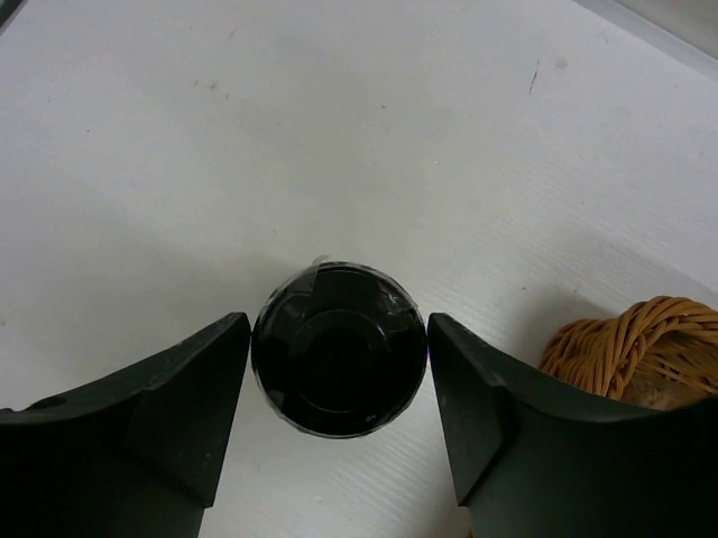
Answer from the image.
Check whether the distance from the camera to the black-topped jar at (340,363) is below 0.063m. True or false?
Answer:
False
the depth at point (453,303), in meters? No need to be exact. Digits only.
Answer:
0.25
Point (232,328) or point (420,204): which one is farther away from the camera?
Answer:
point (420,204)
Depth reading at point (596,164), in meters? No need to be exact. Digits only.
Answer:
0.27
Can you measure point (596,164) to the black-topped jar at (340,363), in meters? No need to be exact. Digits only.
Answer:
0.23
So how far away from us is point (178,285) in this picture, in meters? No need to be exact. Digits only.
Answer:
0.24
How far does point (459,319) lie from the point of view of this shot, in meters? No need to be exact. Digits only.
Answer:
0.25
what depth is point (453,192) at
Answer in meters. No need to be exact. Digits only.
Answer:
0.26
